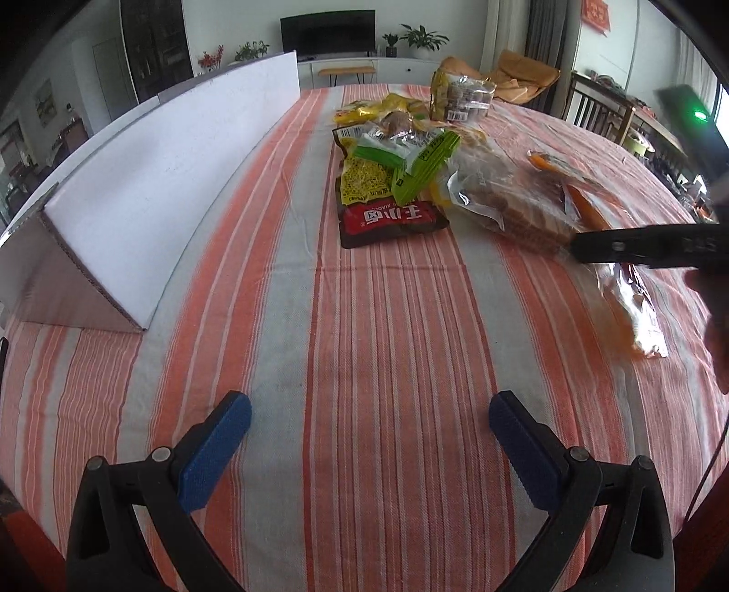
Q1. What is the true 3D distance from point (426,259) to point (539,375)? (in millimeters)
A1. 89 mm

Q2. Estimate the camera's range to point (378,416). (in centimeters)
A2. 10.9 cm

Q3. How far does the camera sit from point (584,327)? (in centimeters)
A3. 13.1 cm

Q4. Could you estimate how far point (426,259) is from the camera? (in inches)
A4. 6.2 in

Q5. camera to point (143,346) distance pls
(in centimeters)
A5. 12.6 cm

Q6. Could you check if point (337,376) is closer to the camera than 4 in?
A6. no

